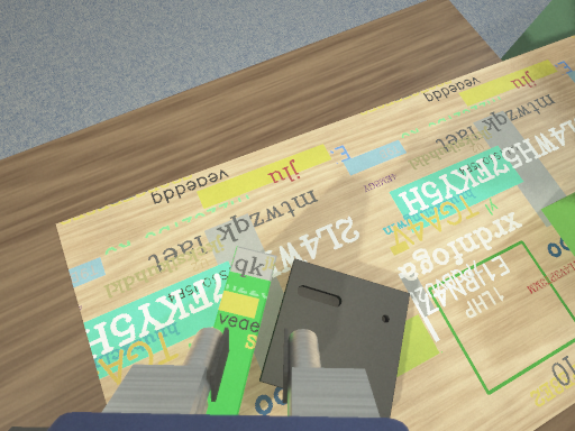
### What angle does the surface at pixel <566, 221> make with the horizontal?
approximately 90 degrees

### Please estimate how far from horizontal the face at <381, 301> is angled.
approximately 0 degrees

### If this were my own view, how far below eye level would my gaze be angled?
approximately 70 degrees

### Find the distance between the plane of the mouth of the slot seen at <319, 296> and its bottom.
approximately 0.7 cm

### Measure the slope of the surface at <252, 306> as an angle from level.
approximately 0 degrees

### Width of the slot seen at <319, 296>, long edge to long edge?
approximately 0.7 cm

